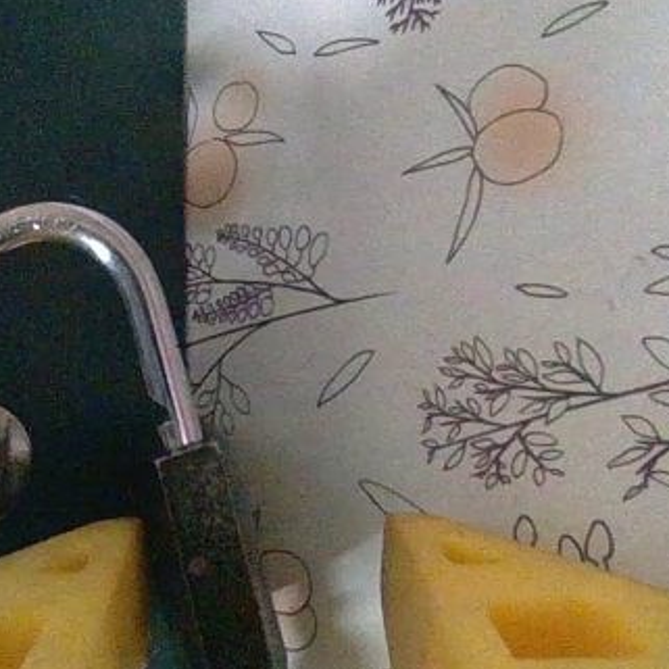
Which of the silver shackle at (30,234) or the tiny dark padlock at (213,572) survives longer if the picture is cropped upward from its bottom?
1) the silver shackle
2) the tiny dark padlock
1
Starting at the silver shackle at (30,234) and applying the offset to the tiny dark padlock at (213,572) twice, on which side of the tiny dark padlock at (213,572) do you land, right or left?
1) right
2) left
1
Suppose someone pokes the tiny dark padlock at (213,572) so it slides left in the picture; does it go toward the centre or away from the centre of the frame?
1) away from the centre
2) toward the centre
1
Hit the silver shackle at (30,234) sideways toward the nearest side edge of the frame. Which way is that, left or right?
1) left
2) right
1
